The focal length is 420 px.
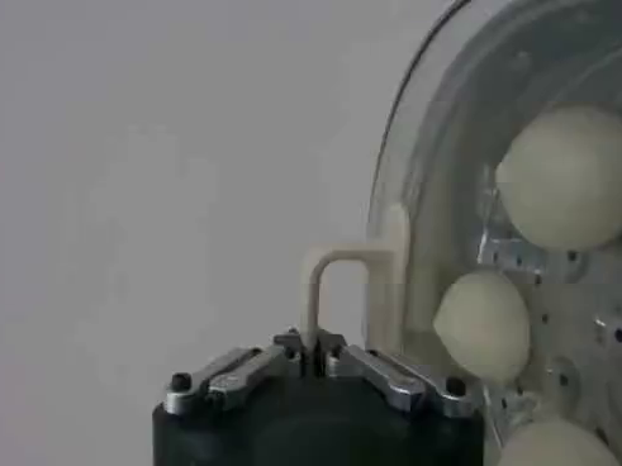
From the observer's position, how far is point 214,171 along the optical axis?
512 mm

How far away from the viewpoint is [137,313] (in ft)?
1.71

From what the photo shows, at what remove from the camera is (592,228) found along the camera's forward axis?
0.21 metres

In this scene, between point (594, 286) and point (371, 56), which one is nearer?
point (594, 286)

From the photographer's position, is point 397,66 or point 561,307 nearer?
point 561,307

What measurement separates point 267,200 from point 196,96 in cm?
15.2

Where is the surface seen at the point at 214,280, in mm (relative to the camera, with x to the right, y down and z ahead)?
(-123, 60, 525)

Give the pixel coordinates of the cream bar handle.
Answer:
(311,289)

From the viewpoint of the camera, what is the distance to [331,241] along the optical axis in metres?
0.53

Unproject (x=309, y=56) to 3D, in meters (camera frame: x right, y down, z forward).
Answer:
(-0.002, -0.214, 0.505)

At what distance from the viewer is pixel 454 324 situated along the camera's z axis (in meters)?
0.29

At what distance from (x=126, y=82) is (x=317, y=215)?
11.12 inches

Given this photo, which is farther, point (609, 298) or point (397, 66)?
point (397, 66)

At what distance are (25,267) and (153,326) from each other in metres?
0.18

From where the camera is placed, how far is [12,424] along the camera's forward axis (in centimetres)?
52.0

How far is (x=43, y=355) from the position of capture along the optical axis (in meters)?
0.52

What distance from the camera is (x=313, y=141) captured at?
518mm

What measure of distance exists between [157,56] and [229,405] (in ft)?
1.57
